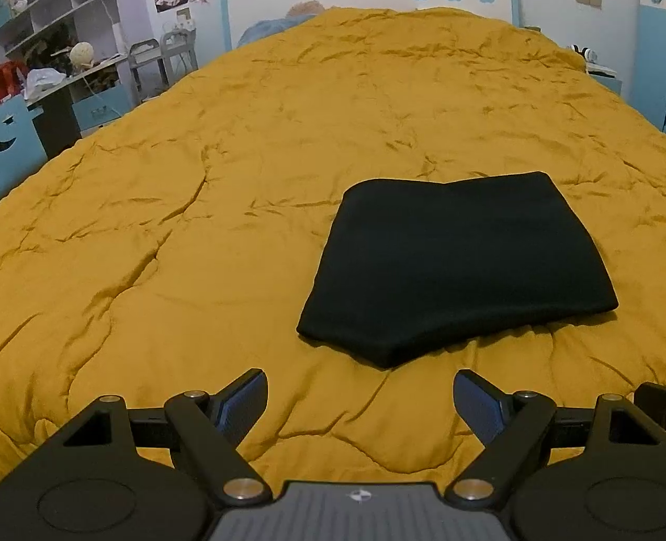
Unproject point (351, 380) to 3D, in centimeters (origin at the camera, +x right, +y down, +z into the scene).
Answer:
(1.1, 6.8, 23.6)

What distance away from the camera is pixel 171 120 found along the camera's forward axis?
0.839m

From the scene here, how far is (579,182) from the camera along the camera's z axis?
441mm

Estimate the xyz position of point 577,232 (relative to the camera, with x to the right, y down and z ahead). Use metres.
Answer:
(0.218, -0.036, 0.300)

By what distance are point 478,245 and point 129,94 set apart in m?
2.030

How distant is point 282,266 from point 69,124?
2.253m

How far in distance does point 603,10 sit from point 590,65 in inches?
20.11

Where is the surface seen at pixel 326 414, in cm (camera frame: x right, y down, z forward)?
(-0.4, 8.4, 21.9)

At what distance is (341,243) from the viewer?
1.134 ft

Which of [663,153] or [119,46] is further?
[119,46]

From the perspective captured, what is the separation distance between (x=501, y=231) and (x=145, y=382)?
312mm

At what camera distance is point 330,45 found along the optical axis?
129.2cm

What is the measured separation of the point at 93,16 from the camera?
1.595m

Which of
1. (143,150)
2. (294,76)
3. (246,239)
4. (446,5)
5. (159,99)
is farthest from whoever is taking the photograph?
(446,5)

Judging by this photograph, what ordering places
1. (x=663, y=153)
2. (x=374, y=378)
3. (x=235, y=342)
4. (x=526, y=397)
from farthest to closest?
(x=663, y=153) → (x=235, y=342) → (x=374, y=378) → (x=526, y=397)

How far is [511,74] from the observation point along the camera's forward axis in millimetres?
970

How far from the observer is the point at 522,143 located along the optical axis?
0.554m

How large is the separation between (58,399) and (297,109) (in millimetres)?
758

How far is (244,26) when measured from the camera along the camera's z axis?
1.750 m

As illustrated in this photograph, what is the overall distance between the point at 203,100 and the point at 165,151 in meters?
0.348

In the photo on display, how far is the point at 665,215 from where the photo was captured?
1.167ft

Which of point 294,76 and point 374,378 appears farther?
point 294,76

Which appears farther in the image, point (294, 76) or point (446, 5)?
point (446, 5)
